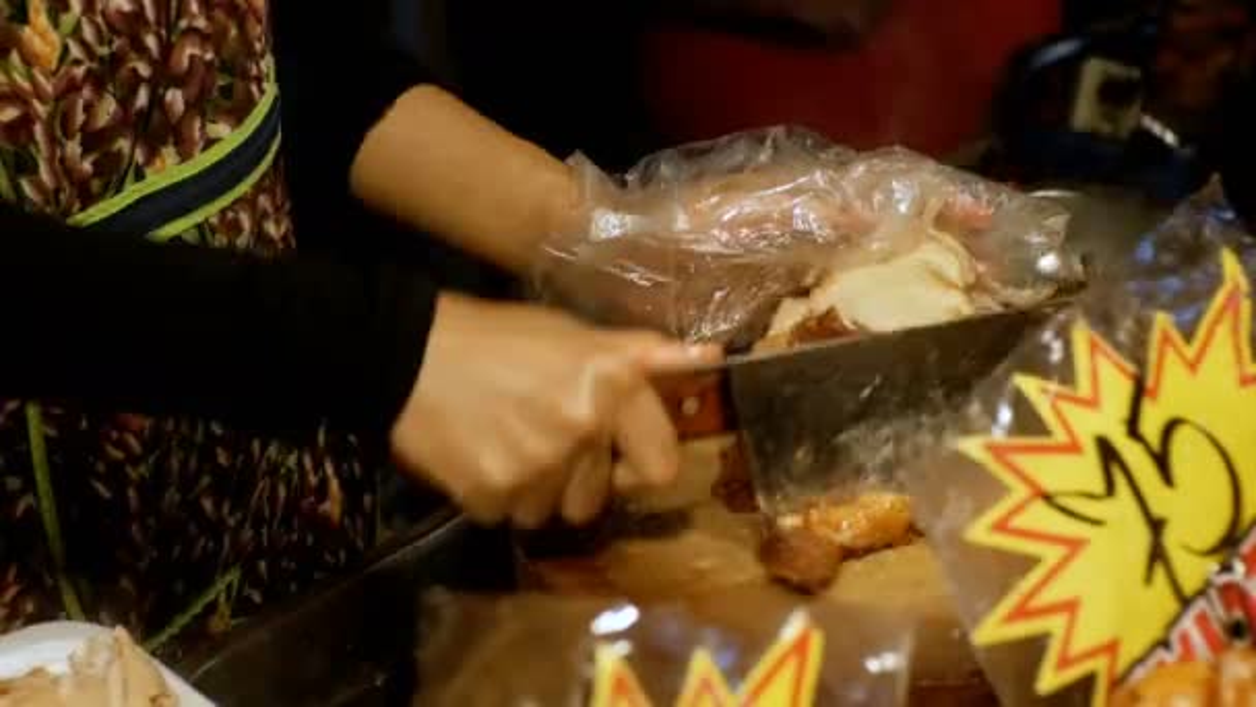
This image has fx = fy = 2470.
Operator: How long do you think the metal knife blade seen at (833, 393) is, in feet?
Robot: 0.7
Operator: camera to the fried chicken piece seen at (833, 538) distance pls
Report lengths in feet.
Robot: 4.1
